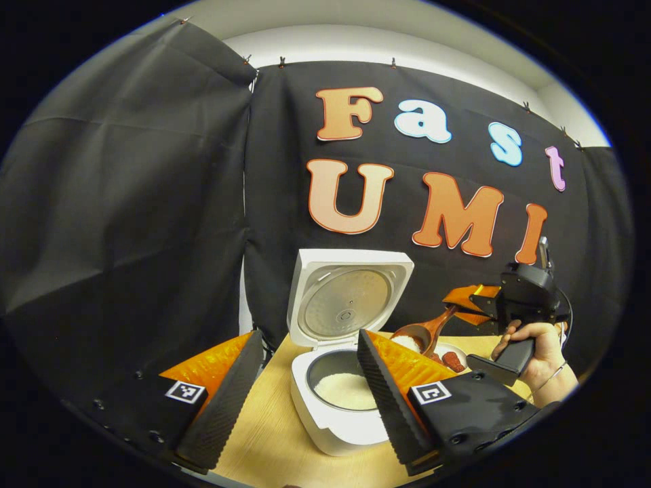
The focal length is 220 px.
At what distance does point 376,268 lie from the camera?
14.73 inches

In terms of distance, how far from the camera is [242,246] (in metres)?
0.892

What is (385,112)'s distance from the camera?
683mm

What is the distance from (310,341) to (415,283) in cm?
55.2

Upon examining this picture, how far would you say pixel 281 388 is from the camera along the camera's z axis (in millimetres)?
423

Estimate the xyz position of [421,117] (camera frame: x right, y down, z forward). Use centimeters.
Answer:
(38.9, -56.3, 65.6)

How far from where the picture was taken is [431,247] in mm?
749

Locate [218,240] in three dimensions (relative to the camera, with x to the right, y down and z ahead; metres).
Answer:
(-0.397, -0.014, 0.733)

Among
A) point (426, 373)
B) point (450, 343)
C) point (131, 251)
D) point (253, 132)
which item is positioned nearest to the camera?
point (426, 373)

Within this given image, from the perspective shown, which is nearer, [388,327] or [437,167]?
[437,167]

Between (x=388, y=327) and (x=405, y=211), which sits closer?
(x=405, y=211)

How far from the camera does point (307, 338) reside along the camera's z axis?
393 mm

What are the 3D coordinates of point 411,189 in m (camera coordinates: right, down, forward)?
(0.317, -0.225, 0.724)

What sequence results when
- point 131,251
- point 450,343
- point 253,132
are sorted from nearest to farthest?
point 131,251 < point 450,343 < point 253,132

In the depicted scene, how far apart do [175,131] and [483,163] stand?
1.087 metres

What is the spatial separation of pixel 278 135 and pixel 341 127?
0.884 feet

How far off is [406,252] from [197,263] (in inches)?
29.51

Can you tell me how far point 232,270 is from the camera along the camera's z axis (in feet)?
2.799

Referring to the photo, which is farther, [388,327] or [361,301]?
[388,327]

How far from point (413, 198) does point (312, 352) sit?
0.653 meters

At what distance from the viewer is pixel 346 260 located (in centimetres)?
34.1

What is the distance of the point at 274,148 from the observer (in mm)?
809

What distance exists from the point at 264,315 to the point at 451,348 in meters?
0.861
